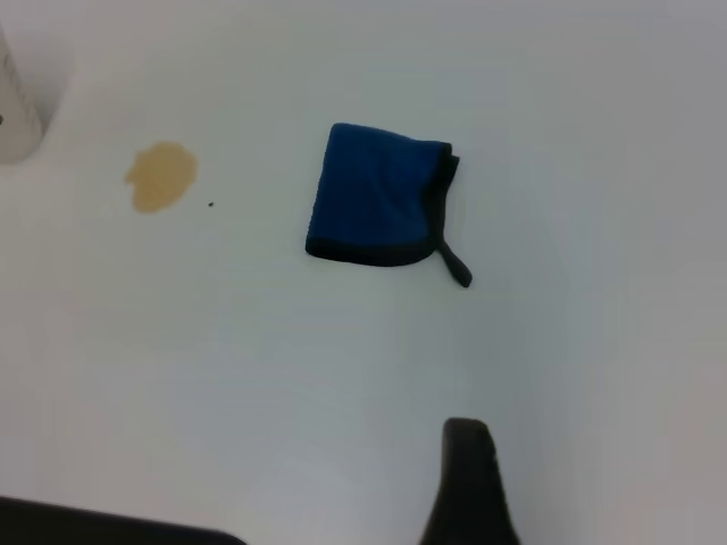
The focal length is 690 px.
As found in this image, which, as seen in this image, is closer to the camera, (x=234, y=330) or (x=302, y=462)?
(x=302, y=462)

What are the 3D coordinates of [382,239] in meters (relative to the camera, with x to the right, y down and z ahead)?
(0.019, -0.031, 0.539)

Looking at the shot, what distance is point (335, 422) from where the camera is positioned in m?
0.480

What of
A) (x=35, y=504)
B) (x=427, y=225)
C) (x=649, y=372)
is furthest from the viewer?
(x=427, y=225)

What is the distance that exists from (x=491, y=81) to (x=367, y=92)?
0.113m

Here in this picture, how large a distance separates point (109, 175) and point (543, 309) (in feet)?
1.200

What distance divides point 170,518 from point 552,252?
33.8cm

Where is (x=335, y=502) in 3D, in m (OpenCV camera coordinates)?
(-0.014, 0.147, 0.456)

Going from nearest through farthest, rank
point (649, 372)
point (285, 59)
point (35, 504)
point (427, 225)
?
point (35, 504) < point (649, 372) < point (427, 225) < point (285, 59)

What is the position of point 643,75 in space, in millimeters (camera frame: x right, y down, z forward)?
(259, -184, 631)

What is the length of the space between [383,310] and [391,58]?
25.7cm

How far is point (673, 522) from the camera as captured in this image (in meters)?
0.451

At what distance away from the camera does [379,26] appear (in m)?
0.658

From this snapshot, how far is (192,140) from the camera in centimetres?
59.3

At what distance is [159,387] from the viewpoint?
491 mm

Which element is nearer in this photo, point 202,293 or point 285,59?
point 202,293

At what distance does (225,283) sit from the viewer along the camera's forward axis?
1.738 feet

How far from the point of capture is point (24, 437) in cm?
47.5

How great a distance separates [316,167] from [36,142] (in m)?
0.234

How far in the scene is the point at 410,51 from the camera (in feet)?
2.111

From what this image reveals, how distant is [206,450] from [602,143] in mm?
408

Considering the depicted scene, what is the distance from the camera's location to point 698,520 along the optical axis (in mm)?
452

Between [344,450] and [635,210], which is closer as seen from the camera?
[344,450]
